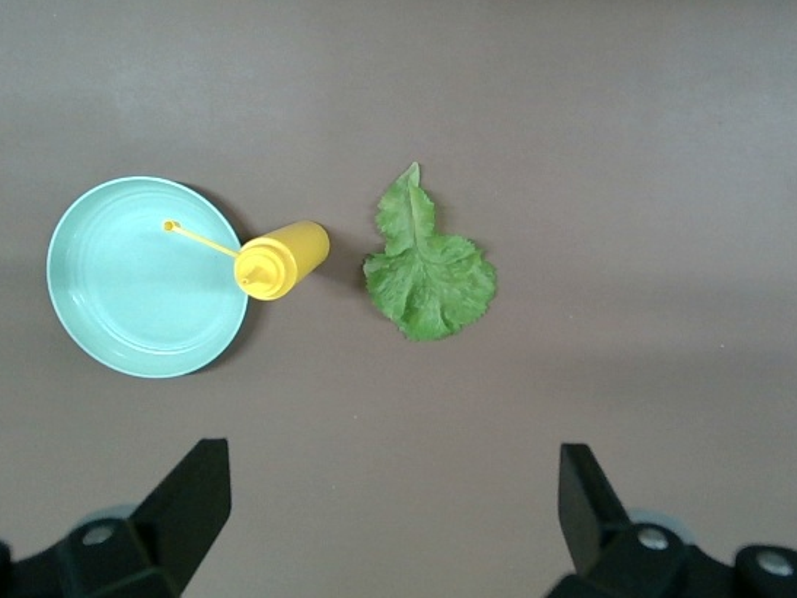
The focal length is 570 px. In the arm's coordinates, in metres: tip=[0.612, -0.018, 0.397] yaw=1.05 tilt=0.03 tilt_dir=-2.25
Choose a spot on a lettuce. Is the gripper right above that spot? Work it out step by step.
Lettuce: pixel (430, 269)
Spot straight below the gripper: (433, 267)
Offset right in the picture ~ -0.002 m
Offset up in the picture ~ -0.002 m
Picture right, in the arm's axes = (cos(yaw), sin(yaw)) = (cos(1.05), sin(1.05)) = (0.498, 0.867)
Picture up, in the arm's axes = (-sin(yaw), cos(yaw)) = (-0.867, 0.498)
Move = offset right * picture right + offset up * picture up = -0.002 * (0.498, 0.867) + (-0.002) * (-0.867, 0.498) = (0.001, -0.003) m
New position = tip + move = (0.612, -0.018) + (0.001, -0.003) = (0.613, -0.021) m
Length of the move = sqrt(0.001**2 + (-0.003)**2) = 0.003 m
Lined up (within 0.02 m)? 0.003 < 0.02, so yes
